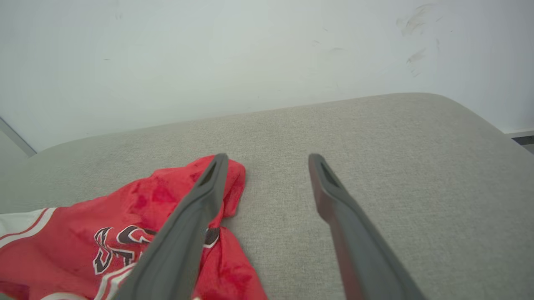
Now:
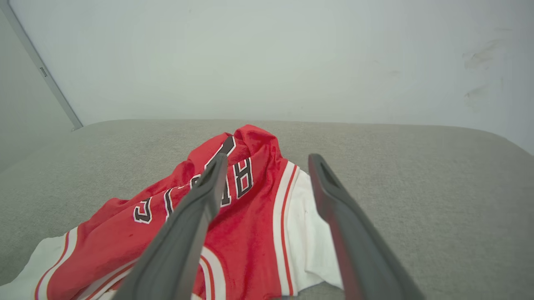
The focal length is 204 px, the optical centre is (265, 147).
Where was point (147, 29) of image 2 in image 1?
[82, 40]
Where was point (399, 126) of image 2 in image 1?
[347, 101]
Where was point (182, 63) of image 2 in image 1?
[126, 70]
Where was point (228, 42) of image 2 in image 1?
[170, 42]
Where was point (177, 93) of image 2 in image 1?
[128, 102]
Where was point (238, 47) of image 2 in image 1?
[181, 45]
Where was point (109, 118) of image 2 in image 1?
[63, 140]
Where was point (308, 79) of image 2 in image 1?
[257, 68]
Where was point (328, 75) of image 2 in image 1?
[276, 61]
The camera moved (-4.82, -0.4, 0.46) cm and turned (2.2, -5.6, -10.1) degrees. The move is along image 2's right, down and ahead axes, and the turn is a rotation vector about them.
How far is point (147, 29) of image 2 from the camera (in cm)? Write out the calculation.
Same point in image 1: (82, 40)
Lens distortion: too large to triangulate
Estimated depth: about 61.2 cm
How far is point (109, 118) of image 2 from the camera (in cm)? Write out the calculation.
Same point in image 1: (63, 140)
Lens distortion: too large to triangulate
Estimated depth: about 86.5 cm
